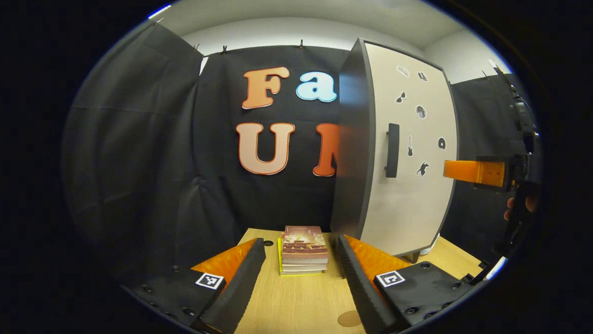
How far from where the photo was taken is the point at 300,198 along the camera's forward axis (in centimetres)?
89.8

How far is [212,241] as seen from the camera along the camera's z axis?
85.5cm

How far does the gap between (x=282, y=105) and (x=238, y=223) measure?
86.4cm

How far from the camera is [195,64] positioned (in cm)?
73.0

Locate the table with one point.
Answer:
(292, 305)

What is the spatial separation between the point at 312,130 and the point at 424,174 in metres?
0.624

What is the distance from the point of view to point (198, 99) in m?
0.812

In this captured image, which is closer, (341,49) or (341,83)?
(341,83)

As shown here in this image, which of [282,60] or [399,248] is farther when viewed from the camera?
[282,60]

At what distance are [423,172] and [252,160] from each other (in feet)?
2.649

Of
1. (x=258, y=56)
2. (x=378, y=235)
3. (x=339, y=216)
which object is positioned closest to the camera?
(x=378, y=235)

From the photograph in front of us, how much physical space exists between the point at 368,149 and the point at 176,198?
99.3 cm

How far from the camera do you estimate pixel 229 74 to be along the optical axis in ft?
2.783

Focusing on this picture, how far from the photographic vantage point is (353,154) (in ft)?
1.656

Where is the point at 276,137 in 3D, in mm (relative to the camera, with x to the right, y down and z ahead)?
(-109, -182, 866)

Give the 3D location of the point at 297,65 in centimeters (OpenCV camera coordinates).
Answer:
(0.2, -75.0, 86.1)

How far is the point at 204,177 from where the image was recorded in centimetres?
84.5

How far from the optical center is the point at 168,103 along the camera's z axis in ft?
2.184
